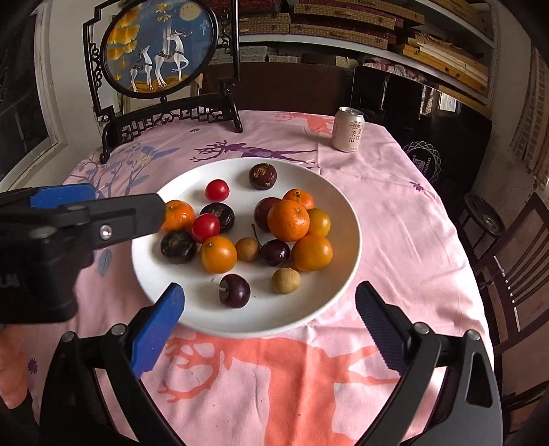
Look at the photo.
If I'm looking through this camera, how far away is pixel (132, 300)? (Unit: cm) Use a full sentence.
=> The distance between the camera and pixel (132, 300) comes out to 18.2 centimetres.
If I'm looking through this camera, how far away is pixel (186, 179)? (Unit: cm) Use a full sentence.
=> The distance between the camera and pixel (186, 179) comes out to 28.2 centimetres.
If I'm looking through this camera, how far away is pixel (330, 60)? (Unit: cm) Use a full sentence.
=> The distance between the camera and pixel (330, 60) comes out to 90.4 centimetres.
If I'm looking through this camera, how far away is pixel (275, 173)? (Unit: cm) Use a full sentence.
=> The distance between the camera and pixel (275, 173) comes out to 29.8 centimetres.
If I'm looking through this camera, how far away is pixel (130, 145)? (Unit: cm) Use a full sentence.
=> The distance between the camera and pixel (130, 145) comes out to 45.3 centimetres.
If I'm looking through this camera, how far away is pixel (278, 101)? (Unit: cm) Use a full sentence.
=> The distance between the camera and pixel (278, 101) comes out to 103.0 centimetres.
